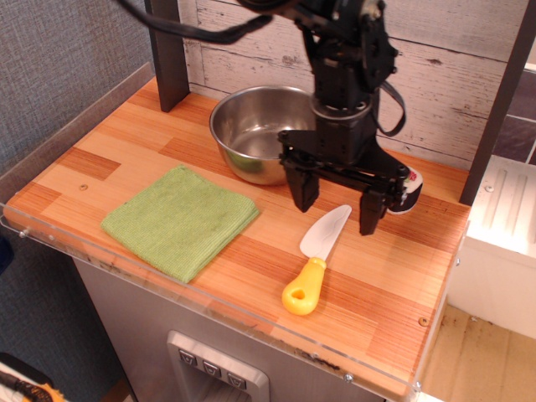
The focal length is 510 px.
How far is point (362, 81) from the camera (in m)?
0.316
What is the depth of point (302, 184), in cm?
39.6
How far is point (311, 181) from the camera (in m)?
0.408
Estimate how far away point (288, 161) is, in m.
0.387
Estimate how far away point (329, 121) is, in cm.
32.6
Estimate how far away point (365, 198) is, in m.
0.362
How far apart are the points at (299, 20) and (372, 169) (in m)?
0.125
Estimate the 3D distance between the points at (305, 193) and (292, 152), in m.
0.037
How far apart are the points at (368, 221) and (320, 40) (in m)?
0.135
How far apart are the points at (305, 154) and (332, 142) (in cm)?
4.5
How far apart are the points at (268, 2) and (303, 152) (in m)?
0.176
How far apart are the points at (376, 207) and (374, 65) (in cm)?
10.3
